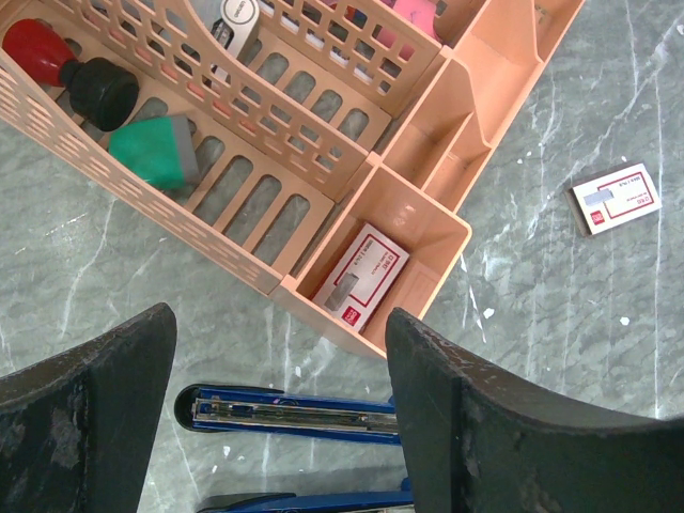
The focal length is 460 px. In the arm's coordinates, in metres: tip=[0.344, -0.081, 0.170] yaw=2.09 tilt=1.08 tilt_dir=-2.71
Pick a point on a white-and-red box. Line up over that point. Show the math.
White-and-red box: at (357, 283)
Going straight down, the gripper lands at: (252, 330)
Offset right in the image ~ 0.068 m
Offset up in the image ~ 0.032 m
Image right, in the arm's axes = (cos(yaw), sin(yaw)) = (cos(2.09), sin(2.09)) = (-0.496, 0.868)
Image up, in the arm's axes = (-sin(yaw), cos(yaw)) = (-0.868, -0.496)
Move = offset right * image right + offset up * image up = 0.068 * (-0.496, 0.868) + 0.032 * (-0.868, -0.496) = (-0.062, 0.043) m
New position = tip + move = (0.344, -0.081) + (-0.062, 0.043) = (0.282, -0.038) m
Length of the move = sqrt((-0.062)**2 + 0.043**2) = 0.075 m
Lined up before moving (within 0.02 m)? 0.075 >= 0.02, so no
